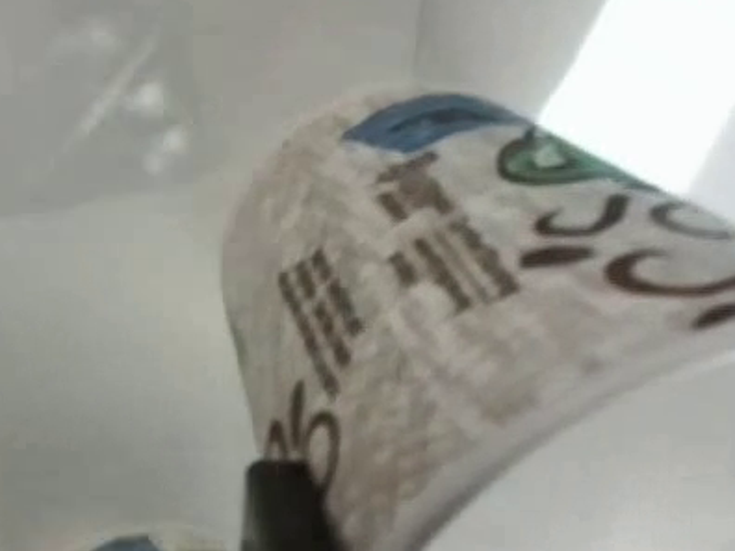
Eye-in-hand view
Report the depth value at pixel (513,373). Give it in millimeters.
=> About 137 mm
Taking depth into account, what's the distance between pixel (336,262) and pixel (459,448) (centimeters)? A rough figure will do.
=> About 4 cm
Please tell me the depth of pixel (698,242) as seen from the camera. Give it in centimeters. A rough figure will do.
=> About 15 cm
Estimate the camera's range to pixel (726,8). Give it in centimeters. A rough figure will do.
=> About 26 cm
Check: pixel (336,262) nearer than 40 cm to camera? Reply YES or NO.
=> YES
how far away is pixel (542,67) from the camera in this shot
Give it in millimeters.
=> About 259 mm
